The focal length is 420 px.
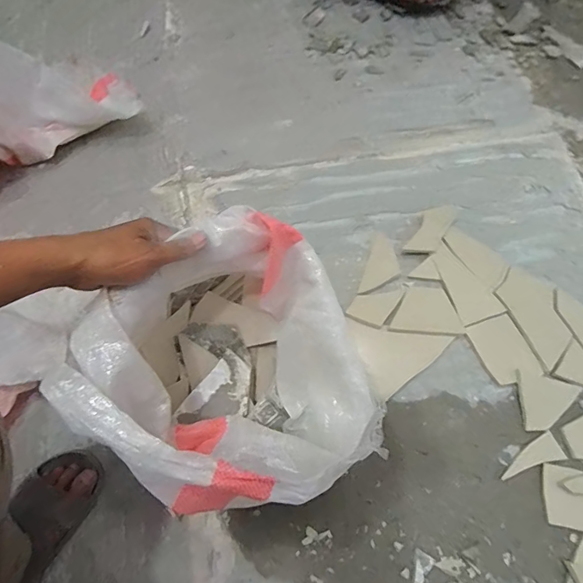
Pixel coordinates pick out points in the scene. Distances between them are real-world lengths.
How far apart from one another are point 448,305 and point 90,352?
57.4 cm

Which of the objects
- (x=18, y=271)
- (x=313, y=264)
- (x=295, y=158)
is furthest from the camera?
(x=295, y=158)

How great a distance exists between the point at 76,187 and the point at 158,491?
674mm

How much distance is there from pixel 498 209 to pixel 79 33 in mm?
1058

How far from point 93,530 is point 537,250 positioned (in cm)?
87.7

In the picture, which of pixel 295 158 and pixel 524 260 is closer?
pixel 524 260

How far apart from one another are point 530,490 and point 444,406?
0.162 meters

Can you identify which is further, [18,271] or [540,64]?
[540,64]

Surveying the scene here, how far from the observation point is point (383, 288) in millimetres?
744

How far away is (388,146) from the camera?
2.895 ft

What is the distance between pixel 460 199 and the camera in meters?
0.820

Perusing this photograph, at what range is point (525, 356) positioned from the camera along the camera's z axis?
0.689 m

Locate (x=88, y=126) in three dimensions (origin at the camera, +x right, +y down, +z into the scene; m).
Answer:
(-0.424, -0.346, 0.875)

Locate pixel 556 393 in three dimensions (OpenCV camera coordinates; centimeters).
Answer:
(42.0, 16.2, 66.3)

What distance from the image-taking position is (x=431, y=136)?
89.2 centimetres

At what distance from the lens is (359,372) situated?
474 mm

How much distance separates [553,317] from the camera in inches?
28.15

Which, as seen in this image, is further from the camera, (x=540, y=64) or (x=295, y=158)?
(x=540, y=64)

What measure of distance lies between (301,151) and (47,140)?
514 millimetres

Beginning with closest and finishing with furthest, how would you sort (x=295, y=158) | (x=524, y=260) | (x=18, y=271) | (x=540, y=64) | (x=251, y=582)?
(x=18, y=271) → (x=251, y=582) → (x=524, y=260) → (x=295, y=158) → (x=540, y=64)

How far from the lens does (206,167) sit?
87.2 centimetres

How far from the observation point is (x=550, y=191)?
0.830 meters

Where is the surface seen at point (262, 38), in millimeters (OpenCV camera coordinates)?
(-71, -612, 1015)
